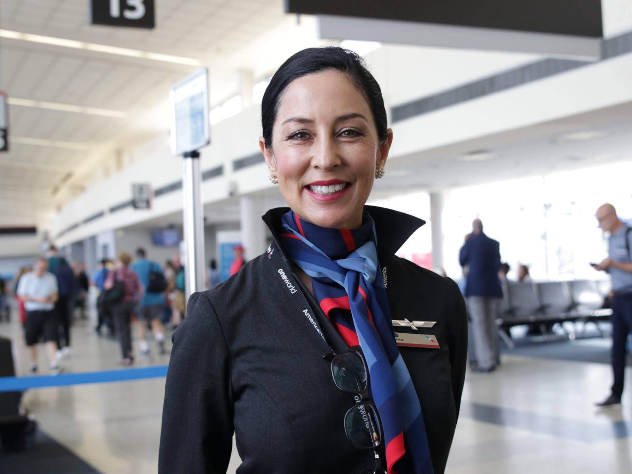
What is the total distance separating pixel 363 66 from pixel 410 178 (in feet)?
48.7

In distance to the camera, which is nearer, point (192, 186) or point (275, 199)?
point (275, 199)

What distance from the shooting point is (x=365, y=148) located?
1209mm

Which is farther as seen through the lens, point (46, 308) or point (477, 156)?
point (477, 156)

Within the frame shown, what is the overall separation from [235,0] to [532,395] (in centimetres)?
975

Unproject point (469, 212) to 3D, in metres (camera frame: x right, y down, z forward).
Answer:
(4.40, -0.71, 19.14)

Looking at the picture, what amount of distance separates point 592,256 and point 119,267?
37.7 feet

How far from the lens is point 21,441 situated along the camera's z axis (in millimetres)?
5410

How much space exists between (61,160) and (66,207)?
6.66m

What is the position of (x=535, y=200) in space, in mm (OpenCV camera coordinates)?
(5735, -953, 17418)

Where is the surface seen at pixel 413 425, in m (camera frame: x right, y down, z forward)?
(0.17, 0.33, 1.16)

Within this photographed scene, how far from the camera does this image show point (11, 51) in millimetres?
16438

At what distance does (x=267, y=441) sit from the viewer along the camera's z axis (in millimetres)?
1117

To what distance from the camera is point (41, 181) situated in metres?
37.8

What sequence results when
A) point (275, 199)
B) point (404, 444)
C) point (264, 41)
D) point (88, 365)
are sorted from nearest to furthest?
point (404, 444), point (275, 199), point (88, 365), point (264, 41)

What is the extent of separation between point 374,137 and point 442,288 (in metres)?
0.36

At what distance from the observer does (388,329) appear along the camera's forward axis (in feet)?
3.91

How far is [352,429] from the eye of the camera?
3.64 ft

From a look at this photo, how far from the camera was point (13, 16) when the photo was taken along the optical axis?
13968 millimetres

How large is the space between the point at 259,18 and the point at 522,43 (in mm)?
11266

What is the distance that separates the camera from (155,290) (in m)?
10.7

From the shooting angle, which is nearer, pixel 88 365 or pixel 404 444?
pixel 404 444

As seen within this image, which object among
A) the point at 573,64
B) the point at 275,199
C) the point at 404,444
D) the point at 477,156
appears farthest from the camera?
the point at 477,156
